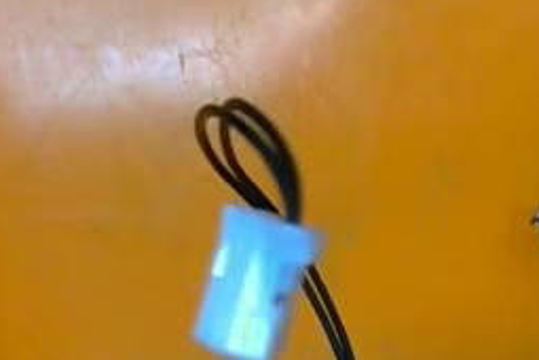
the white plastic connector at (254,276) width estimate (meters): 0.022
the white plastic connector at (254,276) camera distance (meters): 0.213
